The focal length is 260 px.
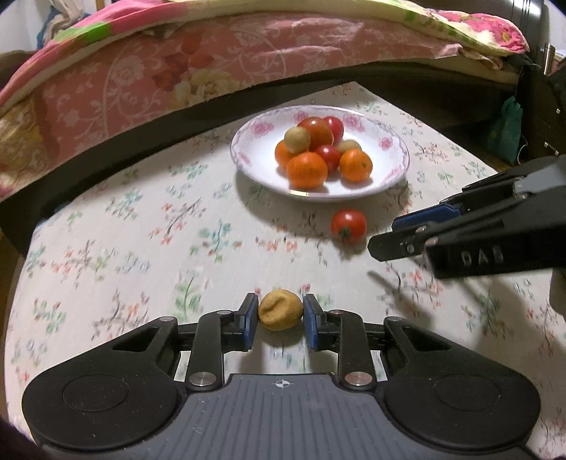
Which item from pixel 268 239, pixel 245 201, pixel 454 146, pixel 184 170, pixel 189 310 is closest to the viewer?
pixel 189 310

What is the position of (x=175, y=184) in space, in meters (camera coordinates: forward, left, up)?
(0.267, 0.116, 0.060)

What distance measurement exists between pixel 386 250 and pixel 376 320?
4.8 cm

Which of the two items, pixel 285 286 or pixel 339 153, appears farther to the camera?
pixel 339 153

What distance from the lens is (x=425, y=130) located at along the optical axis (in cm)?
33.8

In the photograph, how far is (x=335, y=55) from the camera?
32.9cm

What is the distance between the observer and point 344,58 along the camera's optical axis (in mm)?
339

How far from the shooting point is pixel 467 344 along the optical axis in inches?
5.77

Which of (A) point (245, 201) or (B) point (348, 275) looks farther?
(A) point (245, 201)

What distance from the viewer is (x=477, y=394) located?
0.145 feet

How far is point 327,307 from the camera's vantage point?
0.175 metres

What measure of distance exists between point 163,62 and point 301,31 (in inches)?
7.75

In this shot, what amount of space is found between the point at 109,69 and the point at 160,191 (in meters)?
0.173

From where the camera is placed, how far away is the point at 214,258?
0.203 m

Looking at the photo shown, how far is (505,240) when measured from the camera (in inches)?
2.97

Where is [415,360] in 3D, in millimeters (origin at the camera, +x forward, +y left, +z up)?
(64, -38, -35)

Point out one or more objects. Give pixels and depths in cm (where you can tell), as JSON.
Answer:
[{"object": "loose red tomato", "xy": [348, 226], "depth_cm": 19.7}, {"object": "green bag", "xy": [506, 138]}, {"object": "small wrinkled yellow-brown fruit", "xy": [280, 314], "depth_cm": 14.0}, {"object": "white flower-rimmed plate", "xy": [247, 159]}]

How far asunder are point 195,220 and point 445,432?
231 millimetres
